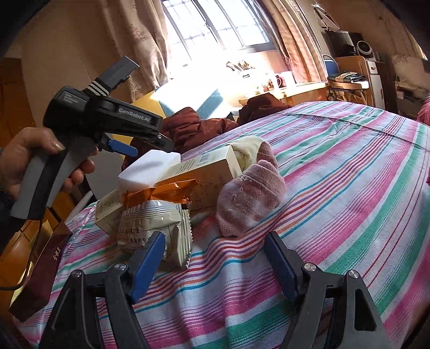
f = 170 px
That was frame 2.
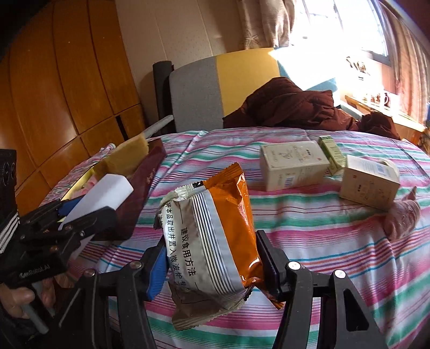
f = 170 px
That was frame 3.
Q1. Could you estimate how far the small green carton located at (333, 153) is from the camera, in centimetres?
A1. 22.2 centimeters

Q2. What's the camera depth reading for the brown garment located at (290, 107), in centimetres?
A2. 36.5 centimeters

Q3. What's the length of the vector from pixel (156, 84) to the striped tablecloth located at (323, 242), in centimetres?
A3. 141.0 centimeters

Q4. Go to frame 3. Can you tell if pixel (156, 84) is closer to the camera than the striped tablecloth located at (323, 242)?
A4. no

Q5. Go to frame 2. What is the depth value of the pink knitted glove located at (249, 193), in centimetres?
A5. 13.1 centimeters

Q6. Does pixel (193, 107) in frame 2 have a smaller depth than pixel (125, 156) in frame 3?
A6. no

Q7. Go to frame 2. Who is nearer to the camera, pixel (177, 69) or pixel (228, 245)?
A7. pixel (228, 245)

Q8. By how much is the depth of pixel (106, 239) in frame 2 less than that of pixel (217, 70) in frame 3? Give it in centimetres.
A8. 61.0 centimeters

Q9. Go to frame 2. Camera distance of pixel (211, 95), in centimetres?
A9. 91.9 centimeters

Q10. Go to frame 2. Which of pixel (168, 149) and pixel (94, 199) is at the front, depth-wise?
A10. pixel (168, 149)

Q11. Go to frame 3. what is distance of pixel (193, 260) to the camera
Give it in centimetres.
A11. 8.5 centimeters

